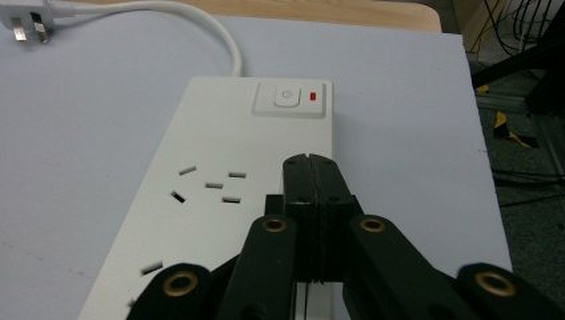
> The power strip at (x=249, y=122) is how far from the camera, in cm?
14.7 centimetres
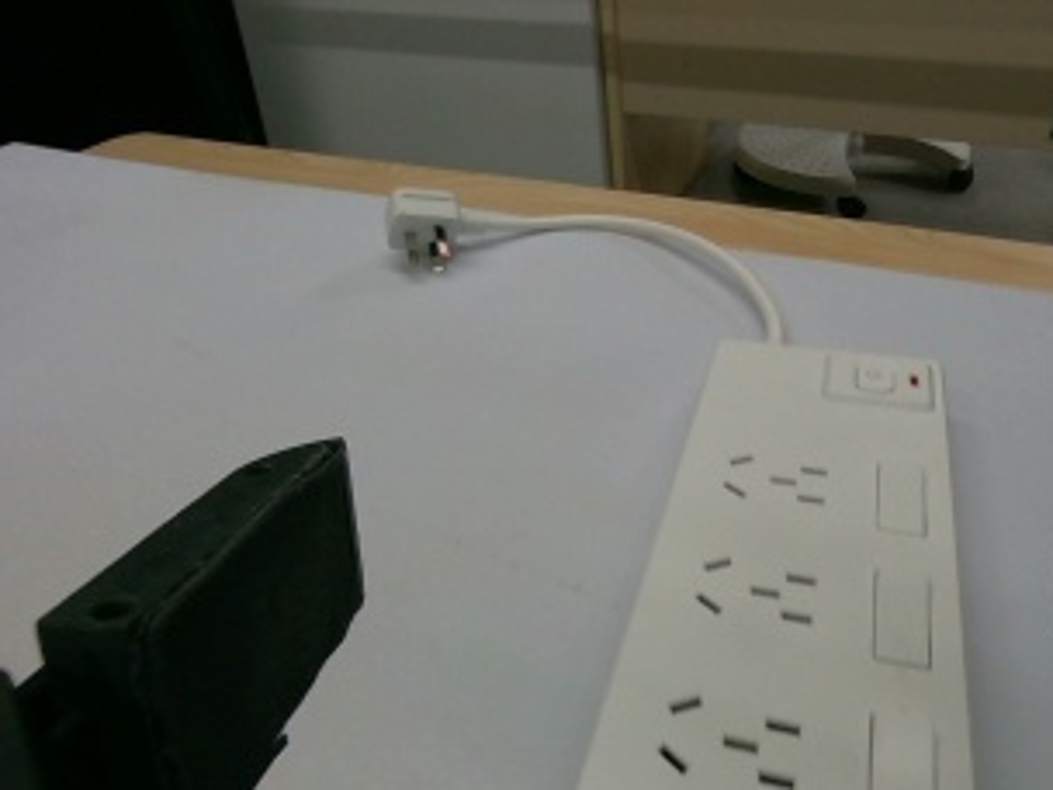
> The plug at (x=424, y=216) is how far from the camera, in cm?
38.8 centimetres
